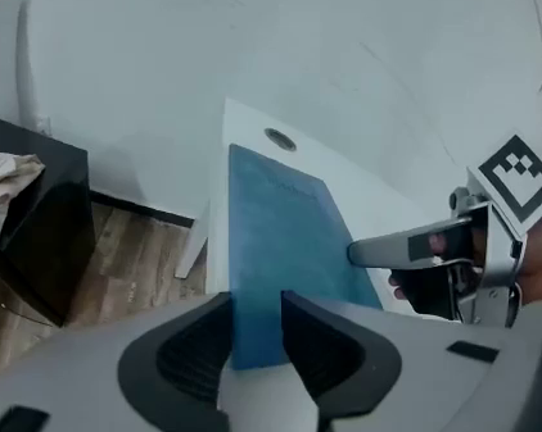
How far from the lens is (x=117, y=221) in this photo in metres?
0.76

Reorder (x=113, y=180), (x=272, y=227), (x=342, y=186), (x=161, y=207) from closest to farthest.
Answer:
(x=272, y=227)
(x=342, y=186)
(x=113, y=180)
(x=161, y=207)

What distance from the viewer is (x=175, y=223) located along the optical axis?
91.4cm

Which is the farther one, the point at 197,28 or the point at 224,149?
the point at 197,28

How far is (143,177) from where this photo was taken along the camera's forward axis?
0.69 meters

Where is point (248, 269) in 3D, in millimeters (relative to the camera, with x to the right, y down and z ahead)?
(-14, 35, 124)

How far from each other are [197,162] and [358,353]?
74.5cm

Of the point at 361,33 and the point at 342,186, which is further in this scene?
the point at 361,33

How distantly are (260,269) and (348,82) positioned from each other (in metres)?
0.69

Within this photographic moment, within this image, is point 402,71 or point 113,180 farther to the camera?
point 113,180

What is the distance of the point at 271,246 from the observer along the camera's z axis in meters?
0.15

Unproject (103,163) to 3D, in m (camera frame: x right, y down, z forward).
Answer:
(-0.675, -0.201, 0.605)

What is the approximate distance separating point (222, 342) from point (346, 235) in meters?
0.17

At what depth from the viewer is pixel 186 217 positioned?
89.4 centimetres

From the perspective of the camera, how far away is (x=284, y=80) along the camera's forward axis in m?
0.52

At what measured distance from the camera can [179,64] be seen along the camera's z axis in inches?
16.78

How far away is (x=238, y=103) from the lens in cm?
35.5

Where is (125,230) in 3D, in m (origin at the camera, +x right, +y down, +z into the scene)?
(-0.673, 0.078, 0.766)

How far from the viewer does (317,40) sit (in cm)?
43.4

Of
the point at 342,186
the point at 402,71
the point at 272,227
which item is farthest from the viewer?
the point at 402,71

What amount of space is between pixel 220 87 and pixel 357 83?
1.504 feet

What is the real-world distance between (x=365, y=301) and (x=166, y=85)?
0.69 metres

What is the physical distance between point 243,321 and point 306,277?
0.198 feet
